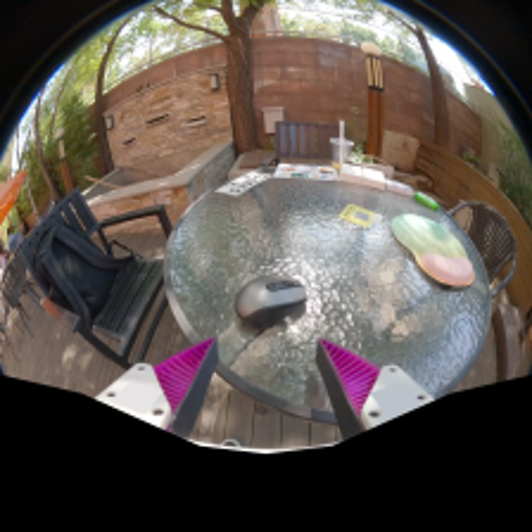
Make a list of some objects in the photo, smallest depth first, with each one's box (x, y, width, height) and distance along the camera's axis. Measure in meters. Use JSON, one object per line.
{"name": "black computer mouse", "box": [235, 276, 71, 52], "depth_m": 0.235}
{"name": "green object", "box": [392, 214, 76, 45], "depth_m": 0.360}
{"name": "yellow card", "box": [340, 204, 35, 24], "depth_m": 0.431}
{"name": "green object", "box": [413, 192, 26, 19], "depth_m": 0.489}
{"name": "white paper sheet", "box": [216, 171, 55, 26], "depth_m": 0.606}
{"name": "white paper sheet", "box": [273, 164, 64, 16], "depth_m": 0.663}

